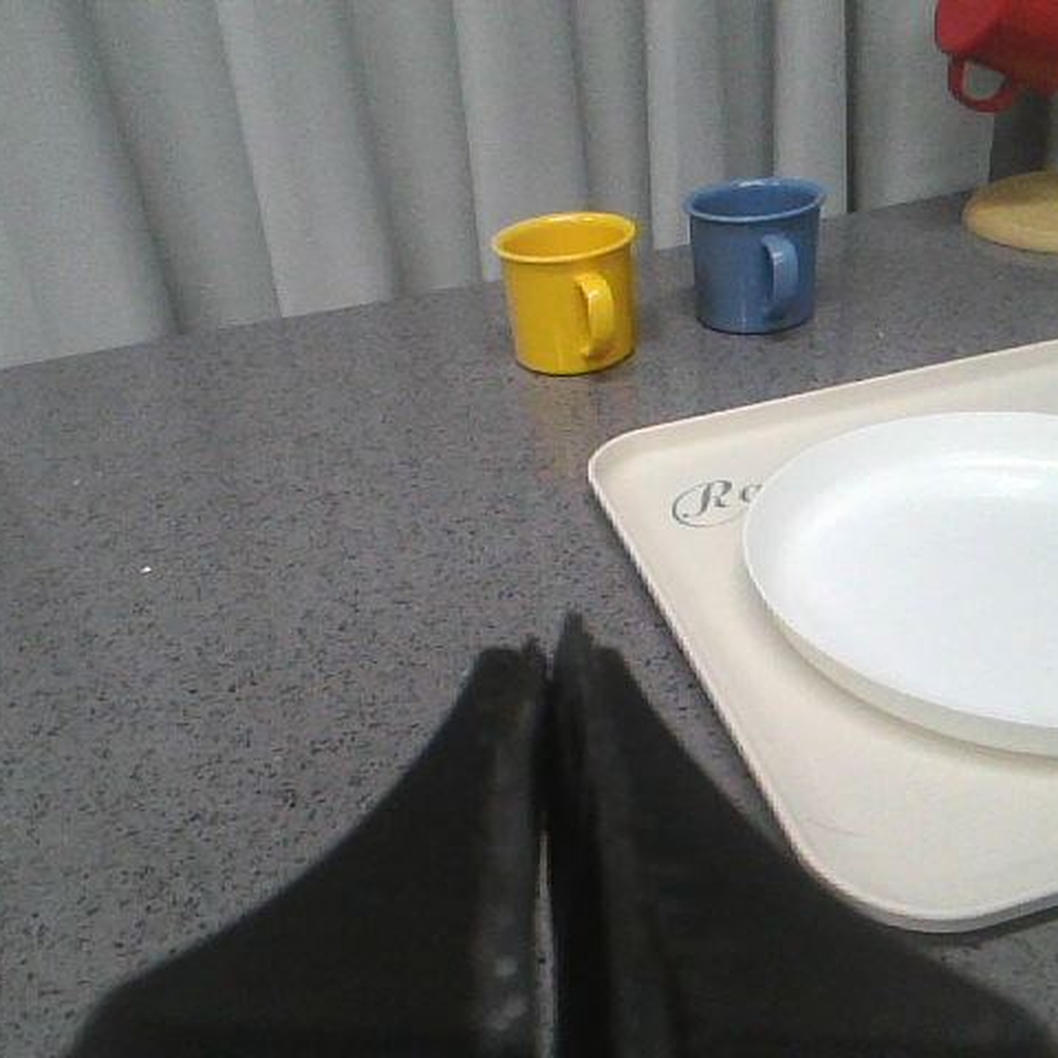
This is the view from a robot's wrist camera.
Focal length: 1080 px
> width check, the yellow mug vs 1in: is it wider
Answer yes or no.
Yes
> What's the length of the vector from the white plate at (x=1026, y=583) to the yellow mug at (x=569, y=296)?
10.9in
